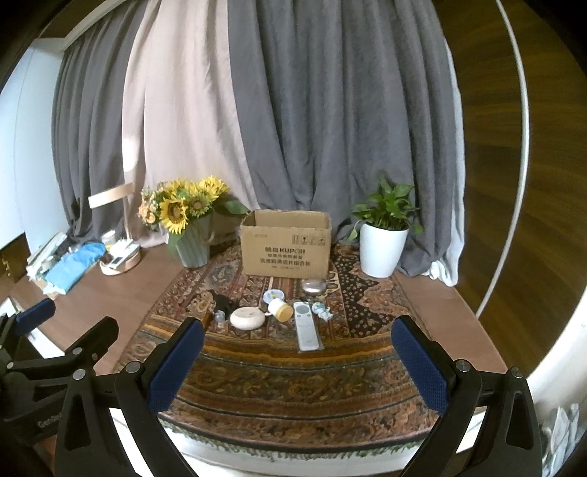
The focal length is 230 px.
Tell me the distance from the camera to pixel column 273, row 191. Use centimeters. Just the number. -> 69.3
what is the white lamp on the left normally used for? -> it's used to light up the table or desk area.
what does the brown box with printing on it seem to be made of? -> it looks like it's made of cardboard.
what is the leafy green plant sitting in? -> the leafy green plant is in a white pot.
